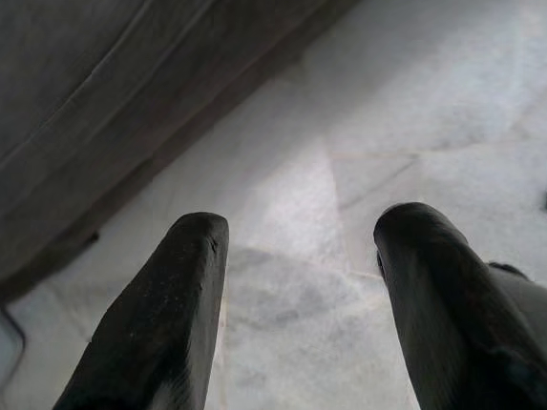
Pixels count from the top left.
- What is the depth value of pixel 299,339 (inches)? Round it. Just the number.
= 25
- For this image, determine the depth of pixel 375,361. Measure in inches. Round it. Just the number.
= 24
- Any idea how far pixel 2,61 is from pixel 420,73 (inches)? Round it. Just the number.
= 21
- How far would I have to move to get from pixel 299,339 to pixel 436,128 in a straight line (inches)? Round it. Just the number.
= 16
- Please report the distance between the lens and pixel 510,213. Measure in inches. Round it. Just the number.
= 22
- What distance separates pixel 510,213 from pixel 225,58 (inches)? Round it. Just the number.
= 18
